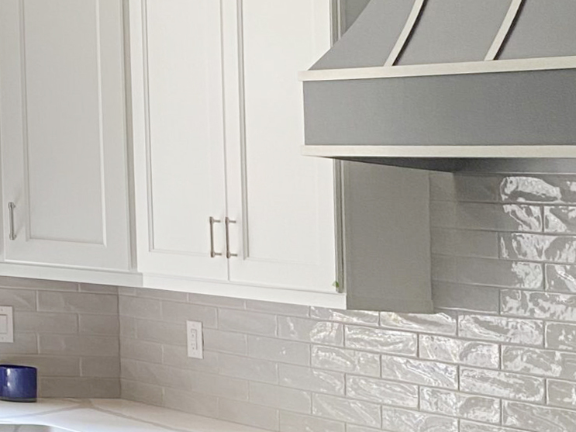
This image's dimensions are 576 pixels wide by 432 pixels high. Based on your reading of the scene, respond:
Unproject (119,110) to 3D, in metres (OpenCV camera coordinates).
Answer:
(-0.51, -0.32, 4.32)

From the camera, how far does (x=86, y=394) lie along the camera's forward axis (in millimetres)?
4974

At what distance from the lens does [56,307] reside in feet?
16.2

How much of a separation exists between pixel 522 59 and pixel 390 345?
130cm

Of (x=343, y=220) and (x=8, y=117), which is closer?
(x=343, y=220)

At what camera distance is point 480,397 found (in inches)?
145

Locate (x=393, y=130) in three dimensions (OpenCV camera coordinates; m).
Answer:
(0.24, -0.19, 3.15)

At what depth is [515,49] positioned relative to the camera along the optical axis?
2.94m

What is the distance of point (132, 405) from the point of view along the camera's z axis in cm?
482

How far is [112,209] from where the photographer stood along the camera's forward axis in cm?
433

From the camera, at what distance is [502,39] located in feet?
9.74

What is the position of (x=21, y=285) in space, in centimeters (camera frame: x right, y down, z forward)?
(-91, 24, 486)

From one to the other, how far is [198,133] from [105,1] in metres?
0.58

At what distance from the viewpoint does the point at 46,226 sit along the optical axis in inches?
175

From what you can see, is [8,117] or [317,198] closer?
[317,198]

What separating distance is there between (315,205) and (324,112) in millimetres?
423

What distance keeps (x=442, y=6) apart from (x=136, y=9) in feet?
4.44

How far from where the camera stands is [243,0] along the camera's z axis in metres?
3.90

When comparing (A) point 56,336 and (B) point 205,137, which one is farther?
(A) point 56,336

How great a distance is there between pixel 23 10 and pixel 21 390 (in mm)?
1234

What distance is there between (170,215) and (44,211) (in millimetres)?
502
